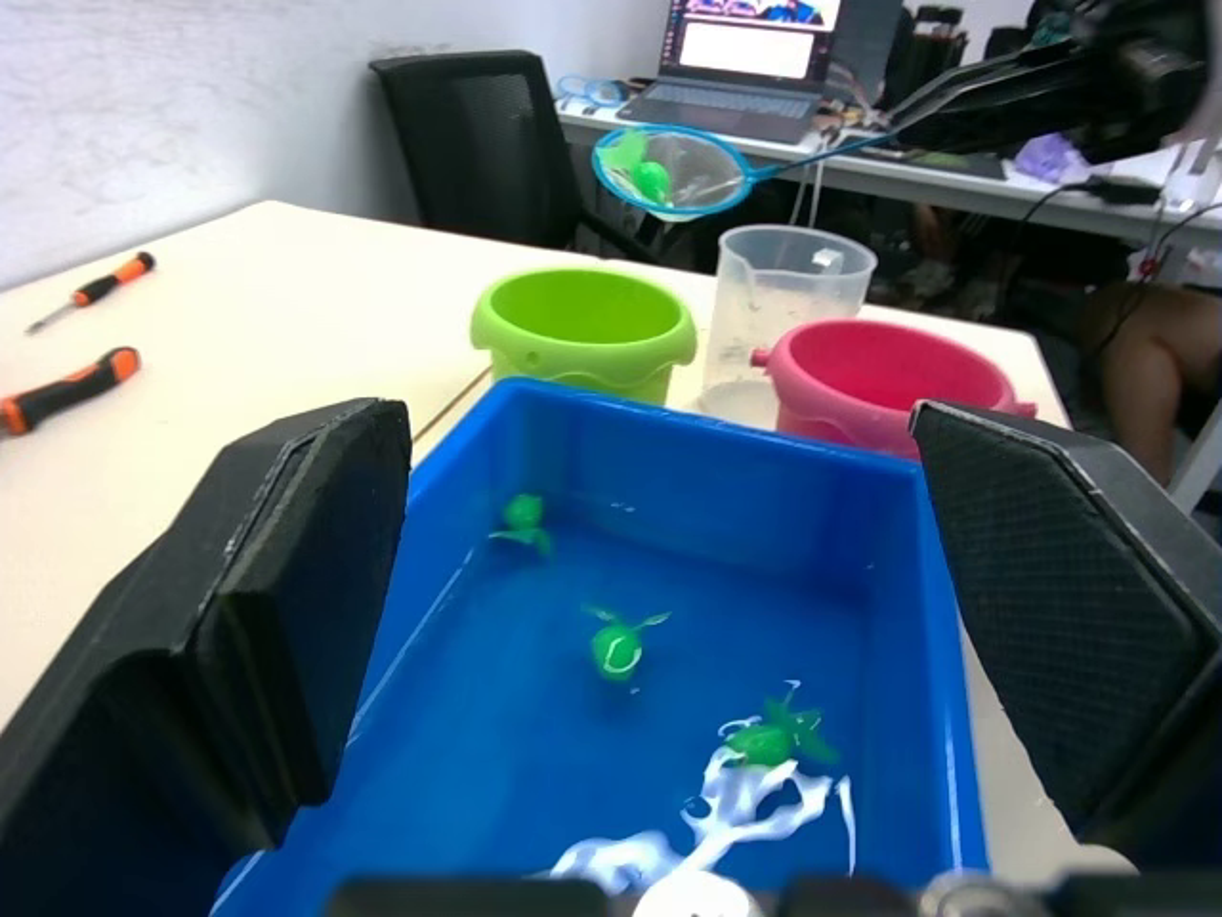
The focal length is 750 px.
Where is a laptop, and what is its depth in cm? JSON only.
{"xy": [745, 62], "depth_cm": 141.5}
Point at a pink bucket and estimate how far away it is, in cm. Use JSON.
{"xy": [850, 377], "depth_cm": 40.4}
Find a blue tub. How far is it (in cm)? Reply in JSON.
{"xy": [499, 759], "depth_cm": 24.3}
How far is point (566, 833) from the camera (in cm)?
22.4
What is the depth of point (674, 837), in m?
0.224
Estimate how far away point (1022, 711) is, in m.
0.075
